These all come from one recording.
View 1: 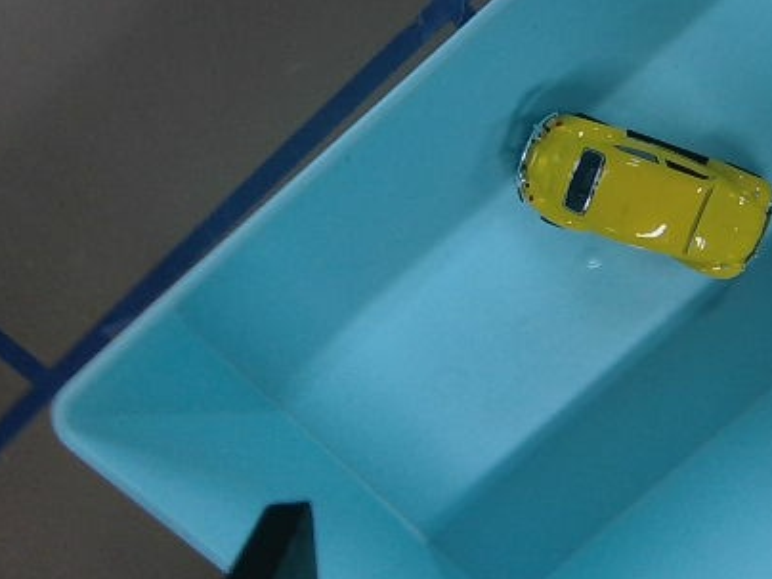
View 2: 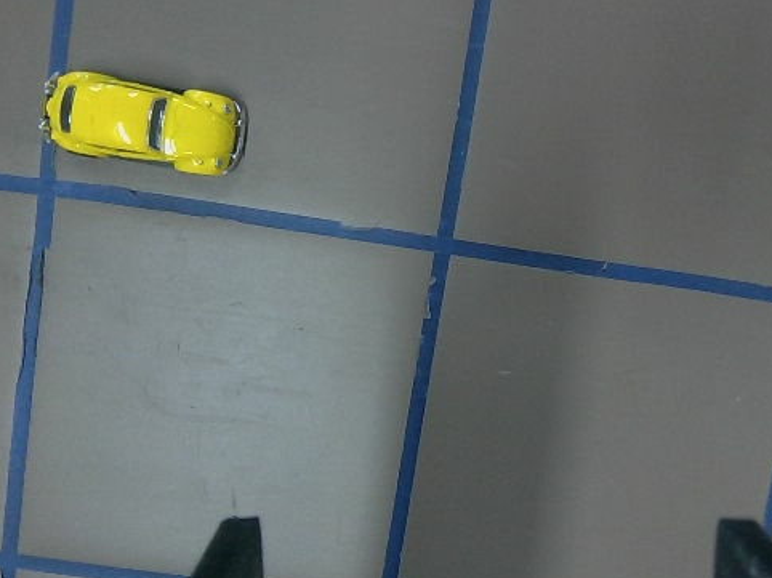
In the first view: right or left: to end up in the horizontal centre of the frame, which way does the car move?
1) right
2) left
2
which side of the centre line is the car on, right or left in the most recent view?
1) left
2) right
1
